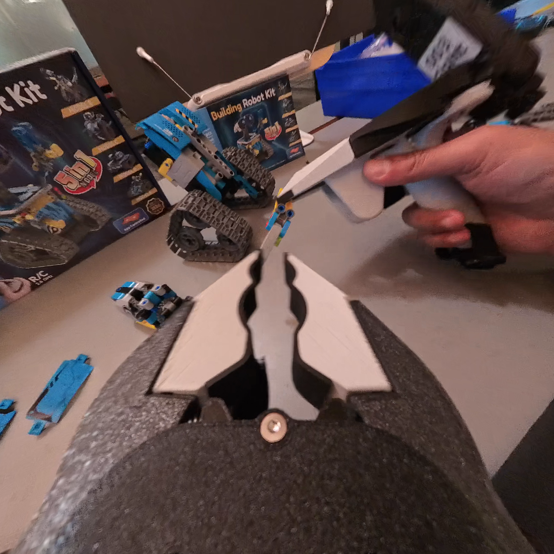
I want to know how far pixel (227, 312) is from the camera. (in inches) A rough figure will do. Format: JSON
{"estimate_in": 3}
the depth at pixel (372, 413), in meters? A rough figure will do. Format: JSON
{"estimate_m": 0.06}
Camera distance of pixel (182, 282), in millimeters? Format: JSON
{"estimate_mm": 298}
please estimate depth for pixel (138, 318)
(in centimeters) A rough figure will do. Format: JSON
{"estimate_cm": 24}
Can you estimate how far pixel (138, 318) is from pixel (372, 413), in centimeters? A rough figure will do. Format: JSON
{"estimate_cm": 24}
